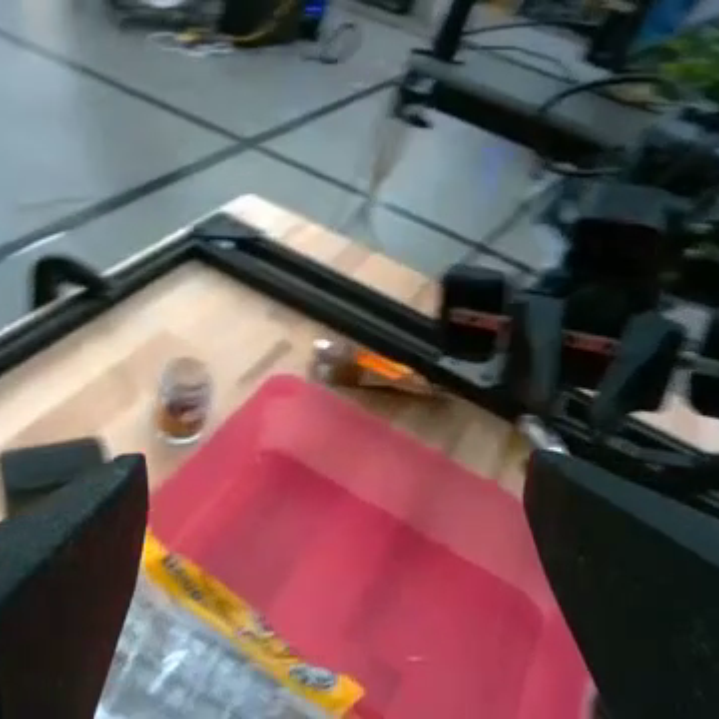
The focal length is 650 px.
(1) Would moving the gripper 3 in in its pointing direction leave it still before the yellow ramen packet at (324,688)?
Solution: yes
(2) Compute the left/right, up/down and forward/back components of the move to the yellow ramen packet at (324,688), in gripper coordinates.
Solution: right: 0.3 in, then down: 6.5 in, then forward: 4.5 in
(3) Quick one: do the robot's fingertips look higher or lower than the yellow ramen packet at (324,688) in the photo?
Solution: higher
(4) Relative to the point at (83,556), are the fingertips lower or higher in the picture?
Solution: higher
